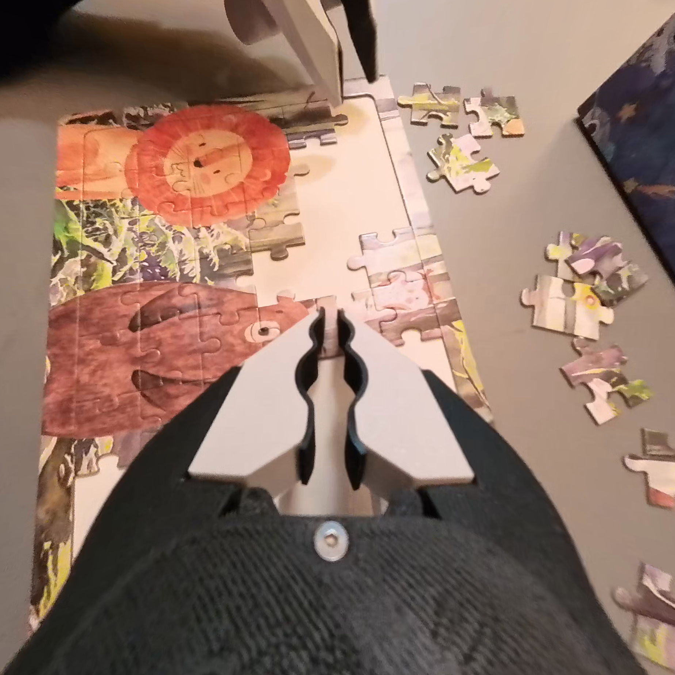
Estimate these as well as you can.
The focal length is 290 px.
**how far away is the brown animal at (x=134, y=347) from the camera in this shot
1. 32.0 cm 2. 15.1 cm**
2

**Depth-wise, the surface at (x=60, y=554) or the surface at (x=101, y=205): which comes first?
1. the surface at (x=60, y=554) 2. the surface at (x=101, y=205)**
1

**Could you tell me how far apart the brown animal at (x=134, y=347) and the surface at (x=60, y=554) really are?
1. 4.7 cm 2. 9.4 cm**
2

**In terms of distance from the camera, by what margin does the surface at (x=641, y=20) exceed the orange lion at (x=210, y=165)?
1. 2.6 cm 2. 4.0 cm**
2

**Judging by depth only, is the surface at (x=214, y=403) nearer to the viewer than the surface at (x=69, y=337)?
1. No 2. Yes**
2

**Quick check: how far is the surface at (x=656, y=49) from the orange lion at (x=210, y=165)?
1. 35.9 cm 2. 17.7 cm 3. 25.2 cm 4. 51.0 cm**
3

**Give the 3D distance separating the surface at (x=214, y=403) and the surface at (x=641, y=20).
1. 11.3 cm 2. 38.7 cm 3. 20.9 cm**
2

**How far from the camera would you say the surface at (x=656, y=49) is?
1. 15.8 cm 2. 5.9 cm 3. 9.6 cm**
1

